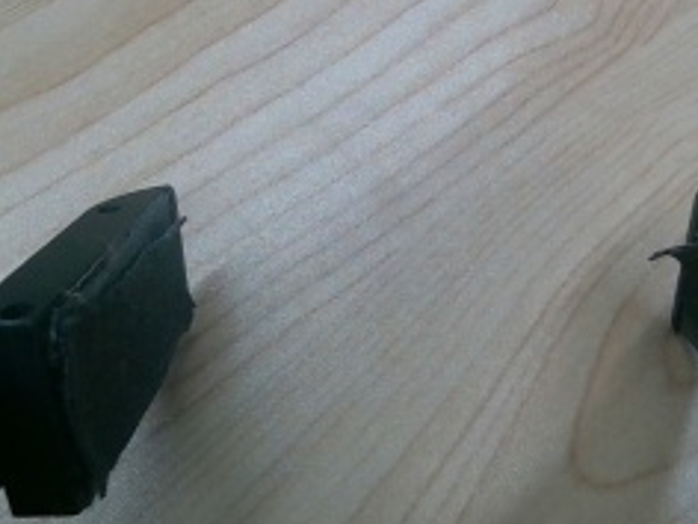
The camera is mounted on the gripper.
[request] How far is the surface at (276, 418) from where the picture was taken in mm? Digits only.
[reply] 97
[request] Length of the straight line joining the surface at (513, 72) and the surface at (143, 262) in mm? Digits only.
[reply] 81
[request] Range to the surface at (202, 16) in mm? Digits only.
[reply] 129
